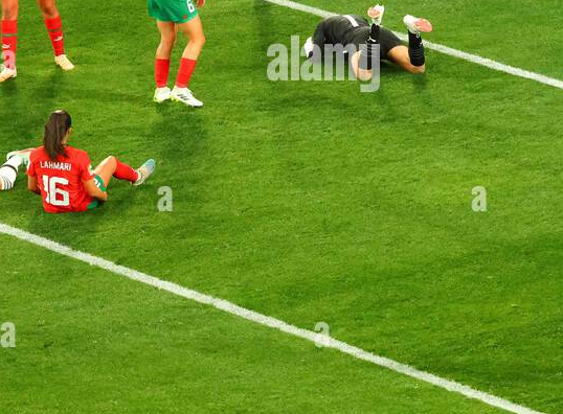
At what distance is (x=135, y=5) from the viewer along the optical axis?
22.0 meters

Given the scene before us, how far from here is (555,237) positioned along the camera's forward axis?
1688 centimetres

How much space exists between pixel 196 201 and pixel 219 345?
7.97 ft

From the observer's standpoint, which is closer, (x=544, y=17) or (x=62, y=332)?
(x=62, y=332)

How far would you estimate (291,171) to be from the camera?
18.2 metres

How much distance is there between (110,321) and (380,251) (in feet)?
6.91

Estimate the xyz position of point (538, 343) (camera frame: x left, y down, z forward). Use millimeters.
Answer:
(-1684, 895, 15356)

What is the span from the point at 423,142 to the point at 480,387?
13.7 feet

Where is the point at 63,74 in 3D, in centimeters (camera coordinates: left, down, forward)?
(190, -115, 2034)

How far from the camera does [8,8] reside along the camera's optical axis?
19.9m

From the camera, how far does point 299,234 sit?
1712 centimetres

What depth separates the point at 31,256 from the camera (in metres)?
17.0

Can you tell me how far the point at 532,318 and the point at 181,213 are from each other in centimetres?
314

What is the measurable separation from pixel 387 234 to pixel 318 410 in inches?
106

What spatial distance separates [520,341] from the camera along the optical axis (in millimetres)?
15397

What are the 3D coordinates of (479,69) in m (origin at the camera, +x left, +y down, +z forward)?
(-1.72, -1.19, 20.19)

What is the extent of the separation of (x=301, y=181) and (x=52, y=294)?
8.36ft

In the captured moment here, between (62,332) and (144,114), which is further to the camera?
(144,114)

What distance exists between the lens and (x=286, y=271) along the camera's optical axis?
16.5 meters

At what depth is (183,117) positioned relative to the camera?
19.3 m

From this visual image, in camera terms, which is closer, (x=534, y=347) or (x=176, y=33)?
(x=534, y=347)
